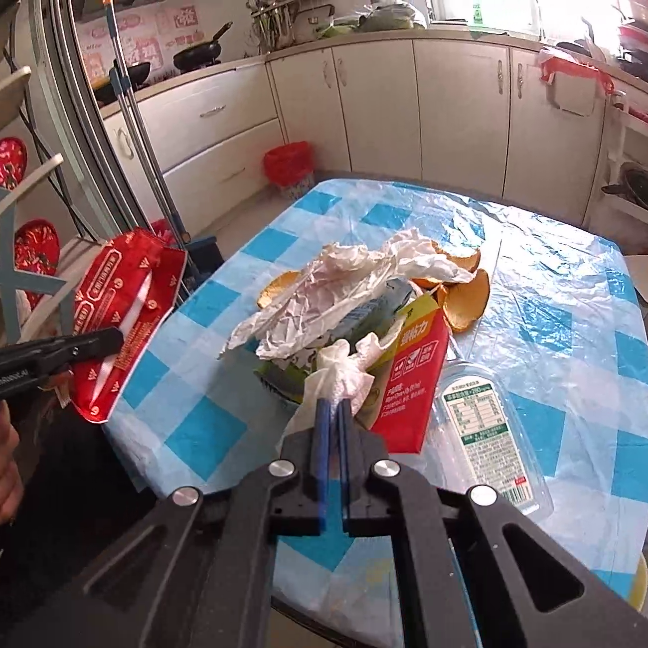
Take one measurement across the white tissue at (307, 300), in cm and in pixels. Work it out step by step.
Physical span ≈ 18.2 cm
Opposite edges: (232, 332), (434, 248)
Apparent span = √((434 - 232)² + (332 - 248)²) = 219 px
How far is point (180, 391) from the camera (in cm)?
25.0
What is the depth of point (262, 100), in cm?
116.5
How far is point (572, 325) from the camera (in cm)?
23.0
